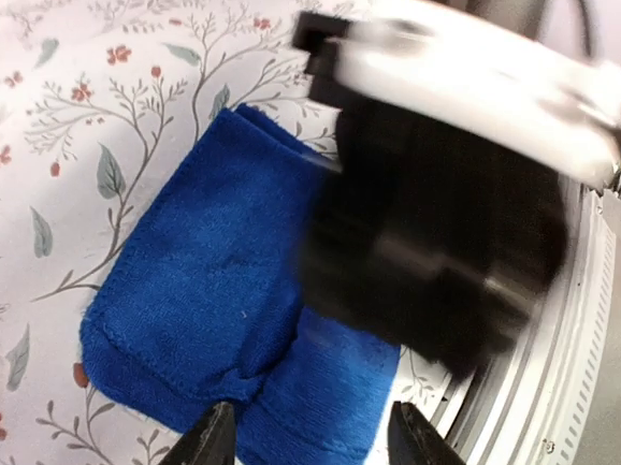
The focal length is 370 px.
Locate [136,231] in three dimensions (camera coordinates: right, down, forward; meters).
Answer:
(-0.079, -0.001, 0.153)

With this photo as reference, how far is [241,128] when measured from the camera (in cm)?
18.7

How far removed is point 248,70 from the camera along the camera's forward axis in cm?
21.5

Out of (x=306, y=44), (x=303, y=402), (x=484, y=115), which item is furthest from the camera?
(x=303, y=402)

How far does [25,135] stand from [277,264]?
0.15 metres

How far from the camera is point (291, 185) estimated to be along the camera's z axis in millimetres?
184

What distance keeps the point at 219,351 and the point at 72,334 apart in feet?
0.22

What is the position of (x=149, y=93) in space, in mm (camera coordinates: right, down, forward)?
(-91, -79, 184)

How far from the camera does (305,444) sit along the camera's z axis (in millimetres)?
115

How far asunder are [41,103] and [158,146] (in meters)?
0.08

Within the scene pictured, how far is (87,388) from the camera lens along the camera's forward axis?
0.13m

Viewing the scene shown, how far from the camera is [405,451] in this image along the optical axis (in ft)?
0.26

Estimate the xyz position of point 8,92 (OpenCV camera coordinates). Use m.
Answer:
(-0.175, -0.081, 0.151)

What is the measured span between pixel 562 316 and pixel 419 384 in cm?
16.5

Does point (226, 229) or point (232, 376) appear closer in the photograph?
point (232, 376)

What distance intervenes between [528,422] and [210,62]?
32.4 cm

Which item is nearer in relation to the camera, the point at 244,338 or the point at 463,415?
the point at 244,338

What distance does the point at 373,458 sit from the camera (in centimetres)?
16.3

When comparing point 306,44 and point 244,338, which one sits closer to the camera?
point 306,44

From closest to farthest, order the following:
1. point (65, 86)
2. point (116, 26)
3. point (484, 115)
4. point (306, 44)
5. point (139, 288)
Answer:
point (484, 115) < point (306, 44) < point (139, 288) < point (65, 86) < point (116, 26)

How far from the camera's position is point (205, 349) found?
0.14 metres

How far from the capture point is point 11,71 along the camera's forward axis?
0.15m

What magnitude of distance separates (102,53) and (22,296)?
5.85 inches
